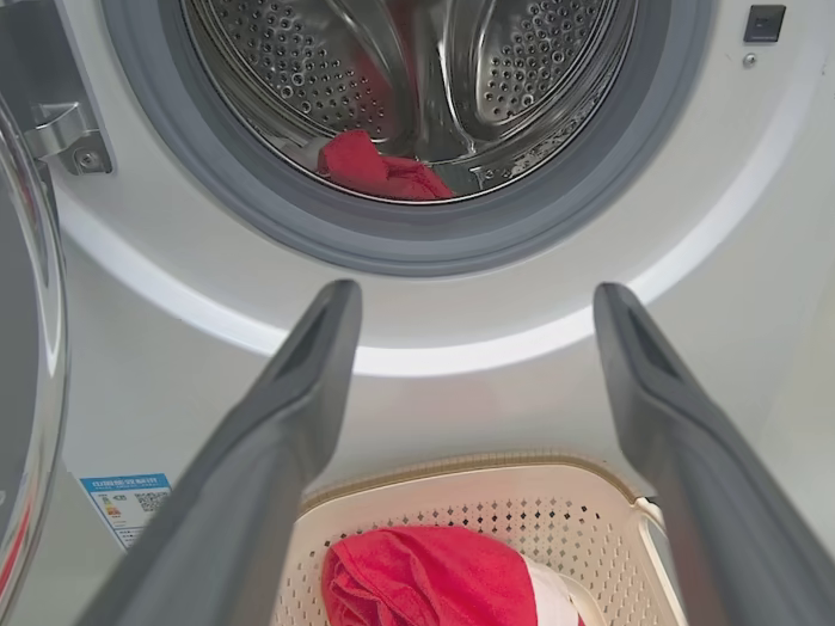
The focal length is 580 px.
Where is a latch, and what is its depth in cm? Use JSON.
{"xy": [1, 6], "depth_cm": 25.0}
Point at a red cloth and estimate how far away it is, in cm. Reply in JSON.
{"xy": [425, 585], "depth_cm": 40.6}
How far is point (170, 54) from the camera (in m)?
0.297
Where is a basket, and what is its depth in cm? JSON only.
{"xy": [548, 504], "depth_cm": 46.5}
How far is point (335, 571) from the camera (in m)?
0.422
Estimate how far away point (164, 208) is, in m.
0.342
